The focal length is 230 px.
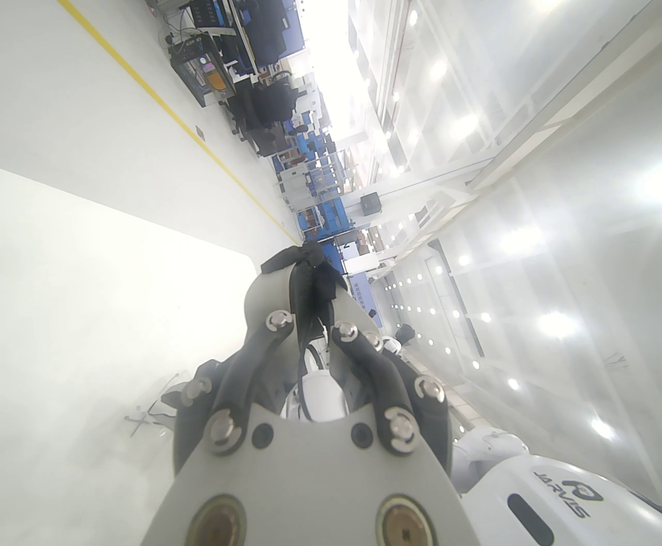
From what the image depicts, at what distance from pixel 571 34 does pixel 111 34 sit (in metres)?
4.844

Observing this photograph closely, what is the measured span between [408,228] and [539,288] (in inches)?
123.92

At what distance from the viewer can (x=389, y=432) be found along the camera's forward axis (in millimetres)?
59

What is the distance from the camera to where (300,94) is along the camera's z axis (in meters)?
3.545

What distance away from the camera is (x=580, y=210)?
11.232 ft

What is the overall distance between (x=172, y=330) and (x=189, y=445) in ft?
1.509

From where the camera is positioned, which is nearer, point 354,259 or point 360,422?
point 360,422

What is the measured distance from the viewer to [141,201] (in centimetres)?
133.1

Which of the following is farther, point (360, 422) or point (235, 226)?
point (235, 226)

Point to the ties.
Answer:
(143, 421)

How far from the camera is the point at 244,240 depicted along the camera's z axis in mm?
2586

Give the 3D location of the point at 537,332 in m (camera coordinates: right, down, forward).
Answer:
(4.115, 1.151, 4.334)

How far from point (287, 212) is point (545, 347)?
5701mm

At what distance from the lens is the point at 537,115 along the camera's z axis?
11.095ft

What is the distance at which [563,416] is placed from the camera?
13.693 feet

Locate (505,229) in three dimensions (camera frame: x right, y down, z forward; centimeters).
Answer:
(366.7, -81.6, 453.6)

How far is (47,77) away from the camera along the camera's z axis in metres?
1.011
